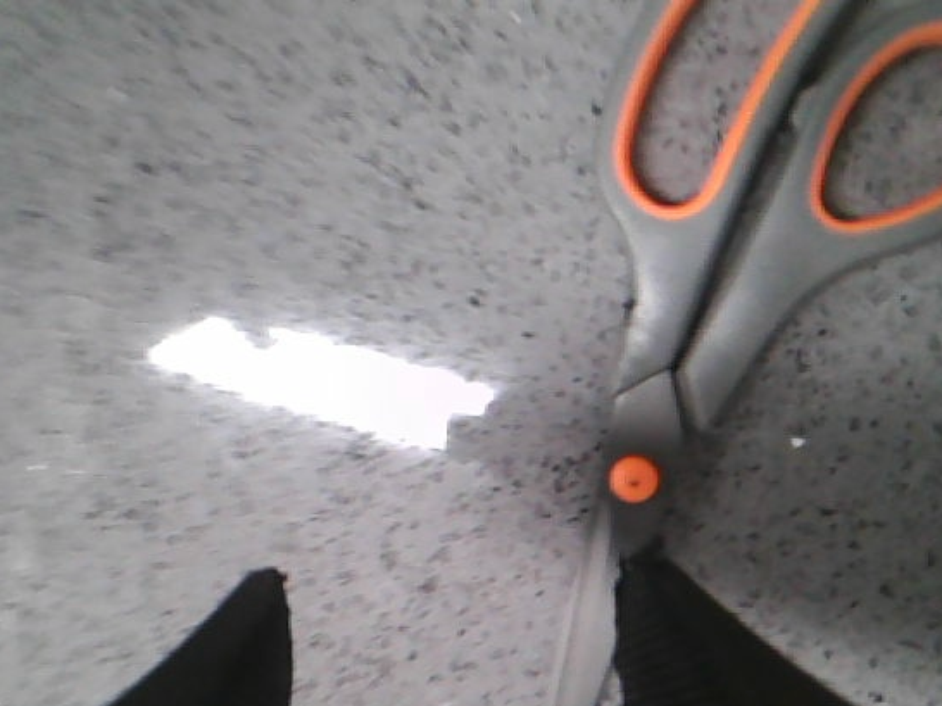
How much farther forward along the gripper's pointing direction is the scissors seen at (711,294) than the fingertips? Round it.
7 centimeters.
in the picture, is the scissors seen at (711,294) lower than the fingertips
No.
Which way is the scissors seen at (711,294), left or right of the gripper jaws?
Right.
